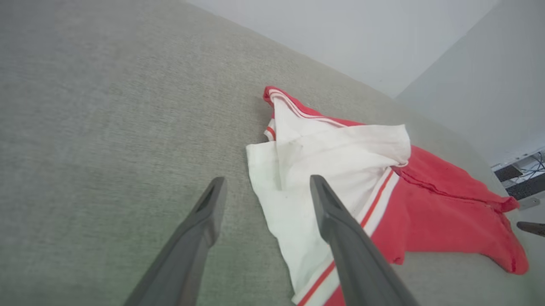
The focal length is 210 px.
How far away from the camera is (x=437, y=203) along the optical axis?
0.23 metres

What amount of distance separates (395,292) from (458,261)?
0.931ft

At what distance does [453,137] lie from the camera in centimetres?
47.2

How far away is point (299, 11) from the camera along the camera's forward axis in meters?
0.51

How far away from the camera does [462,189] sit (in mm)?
286

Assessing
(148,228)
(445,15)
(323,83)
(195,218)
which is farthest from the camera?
(445,15)

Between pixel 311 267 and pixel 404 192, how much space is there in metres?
0.13

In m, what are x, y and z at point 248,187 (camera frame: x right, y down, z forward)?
(-0.018, 0.034, 0.169)

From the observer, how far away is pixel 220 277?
13.2cm

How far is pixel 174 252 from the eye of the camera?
0.206 ft

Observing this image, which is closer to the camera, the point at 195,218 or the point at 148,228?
the point at 195,218

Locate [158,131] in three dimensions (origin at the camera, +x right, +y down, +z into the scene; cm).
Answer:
(-8.9, -1.1, 16.4)

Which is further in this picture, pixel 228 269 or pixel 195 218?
pixel 228 269

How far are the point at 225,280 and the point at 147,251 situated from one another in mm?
51

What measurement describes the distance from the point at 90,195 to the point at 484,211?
0.44 metres

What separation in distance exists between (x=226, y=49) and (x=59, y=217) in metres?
0.23

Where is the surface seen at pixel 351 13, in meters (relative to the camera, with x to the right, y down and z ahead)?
(0.201, -0.332, 0.514)

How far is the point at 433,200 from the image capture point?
23.5 centimetres

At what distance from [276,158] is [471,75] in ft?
2.61

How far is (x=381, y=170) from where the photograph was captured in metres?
0.21

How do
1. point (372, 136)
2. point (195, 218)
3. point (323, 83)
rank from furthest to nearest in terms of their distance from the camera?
point (323, 83) > point (372, 136) > point (195, 218)

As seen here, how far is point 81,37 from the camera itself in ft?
0.61

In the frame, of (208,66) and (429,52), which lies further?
(429,52)
